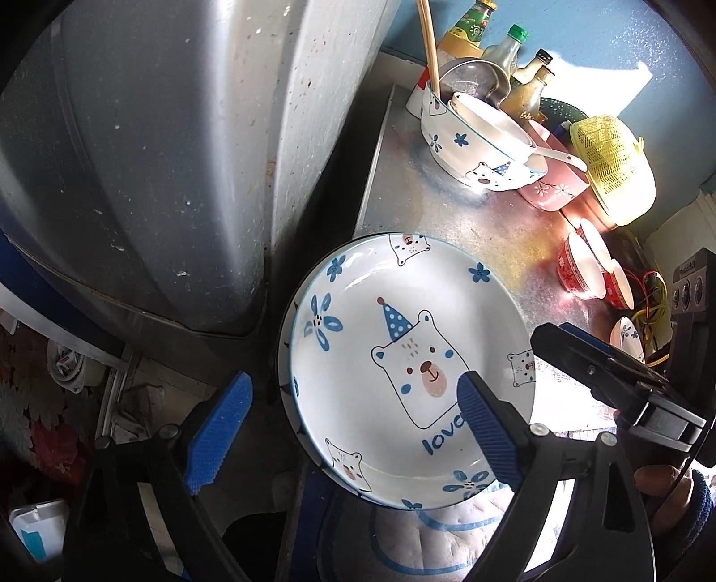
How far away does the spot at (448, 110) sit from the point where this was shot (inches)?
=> 9.1 inches
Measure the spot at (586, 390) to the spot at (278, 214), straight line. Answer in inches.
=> 16.3 inches
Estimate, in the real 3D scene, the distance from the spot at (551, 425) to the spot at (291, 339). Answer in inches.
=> 11.4 inches
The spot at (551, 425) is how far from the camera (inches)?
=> 8.8 inches
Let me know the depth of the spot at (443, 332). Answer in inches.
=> 7.9 inches
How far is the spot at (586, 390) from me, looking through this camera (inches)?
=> 10.3 inches
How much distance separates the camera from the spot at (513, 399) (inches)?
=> 7.2 inches
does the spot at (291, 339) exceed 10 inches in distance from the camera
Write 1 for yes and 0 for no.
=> 0
